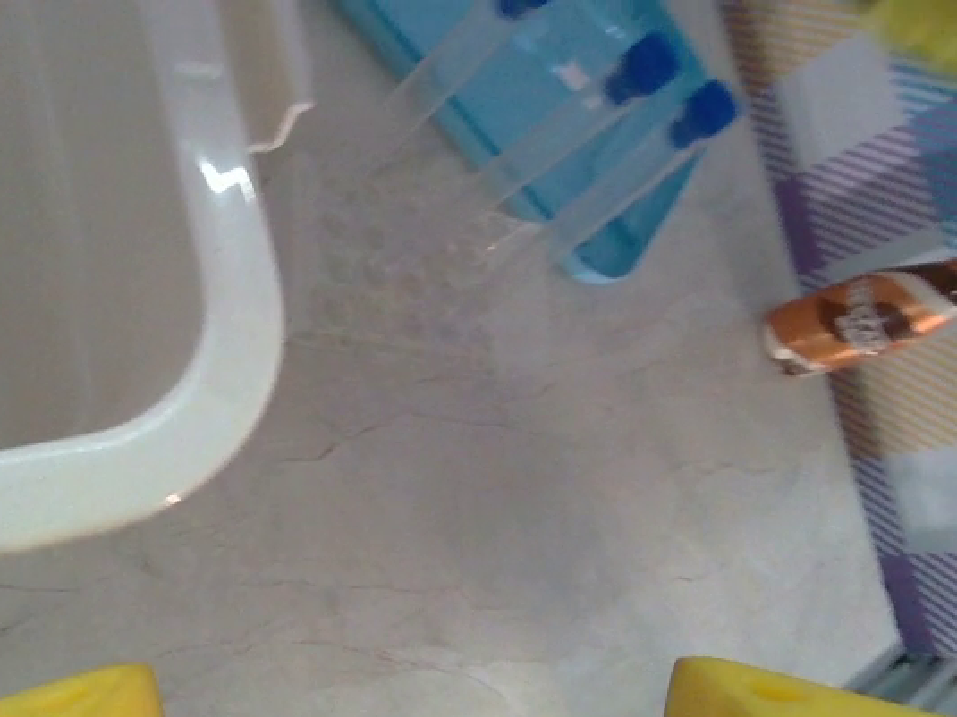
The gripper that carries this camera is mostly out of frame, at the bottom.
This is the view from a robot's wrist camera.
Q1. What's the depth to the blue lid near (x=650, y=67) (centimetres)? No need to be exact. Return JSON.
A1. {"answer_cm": 21}

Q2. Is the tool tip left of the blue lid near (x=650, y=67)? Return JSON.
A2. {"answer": true}

